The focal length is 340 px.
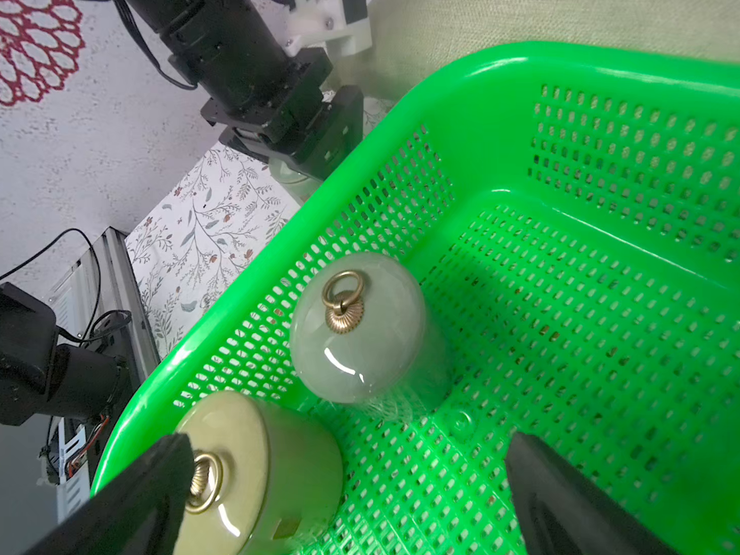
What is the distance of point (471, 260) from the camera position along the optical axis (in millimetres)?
272

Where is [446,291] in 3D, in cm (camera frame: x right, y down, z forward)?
(5.8, 0.9, 26.9)

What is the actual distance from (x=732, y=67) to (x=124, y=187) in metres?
0.70

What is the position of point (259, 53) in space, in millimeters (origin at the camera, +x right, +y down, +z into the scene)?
(-65, -123, 192)

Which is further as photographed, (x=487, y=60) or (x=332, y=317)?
(x=487, y=60)

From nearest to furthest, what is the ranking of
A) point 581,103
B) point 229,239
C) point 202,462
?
point 202,462, point 581,103, point 229,239

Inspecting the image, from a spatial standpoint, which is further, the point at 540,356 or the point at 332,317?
the point at 540,356

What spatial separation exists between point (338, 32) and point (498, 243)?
19.6cm

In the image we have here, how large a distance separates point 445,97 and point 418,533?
0.856 ft

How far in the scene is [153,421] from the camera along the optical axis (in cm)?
21.3

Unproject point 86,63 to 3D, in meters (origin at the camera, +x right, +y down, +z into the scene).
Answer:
(-0.402, -0.283, 0.445)

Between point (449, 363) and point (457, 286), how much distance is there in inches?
2.42

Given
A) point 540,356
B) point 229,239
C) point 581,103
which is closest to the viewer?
point 581,103

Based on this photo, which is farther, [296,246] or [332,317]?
[296,246]

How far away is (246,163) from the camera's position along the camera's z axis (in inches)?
18.54

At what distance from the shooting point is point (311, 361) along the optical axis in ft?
0.59

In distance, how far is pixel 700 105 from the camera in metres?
0.16

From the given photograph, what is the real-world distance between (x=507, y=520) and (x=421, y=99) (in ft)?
0.81

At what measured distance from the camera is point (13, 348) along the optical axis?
26.2cm

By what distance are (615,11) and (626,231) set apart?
0.12 meters

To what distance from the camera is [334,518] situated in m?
0.23

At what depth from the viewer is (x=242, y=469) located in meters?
0.17

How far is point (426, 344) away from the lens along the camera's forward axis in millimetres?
180
